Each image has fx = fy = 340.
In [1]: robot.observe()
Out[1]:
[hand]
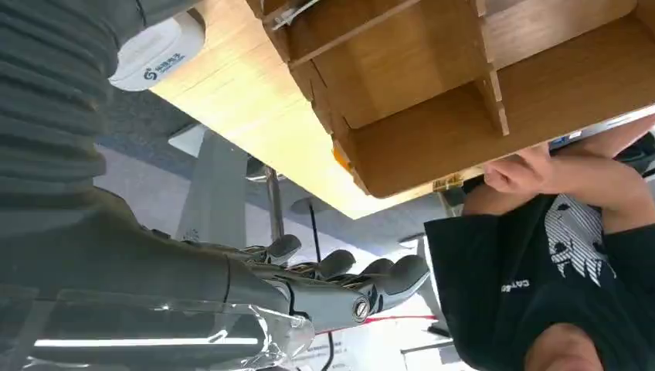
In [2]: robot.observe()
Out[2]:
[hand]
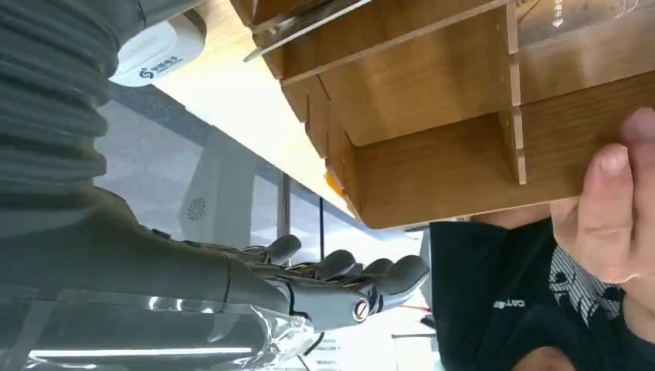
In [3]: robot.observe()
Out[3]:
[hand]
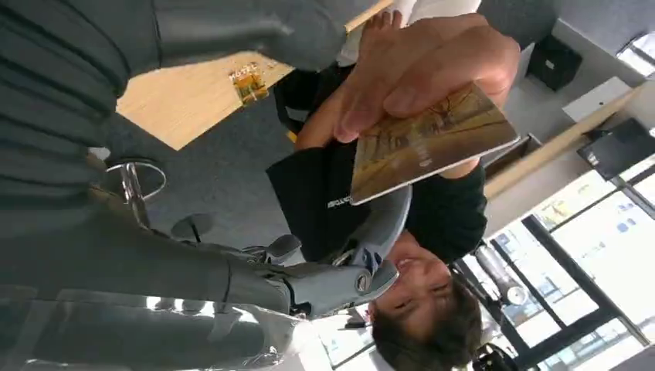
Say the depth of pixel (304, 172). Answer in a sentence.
Seen from the camera, pixel (304, 172) lies at a depth of 78.6 cm.
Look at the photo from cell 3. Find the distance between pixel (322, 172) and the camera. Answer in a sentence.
The depth at pixel (322, 172) is 78.7 cm.
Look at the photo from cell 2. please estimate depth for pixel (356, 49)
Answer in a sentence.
From where the picture was taken, pixel (356, 49) is about 15.7 cm away.
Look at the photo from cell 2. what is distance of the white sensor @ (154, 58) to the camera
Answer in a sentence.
The white sensor @ (154, 58) is at a depth of 21.9 cm.
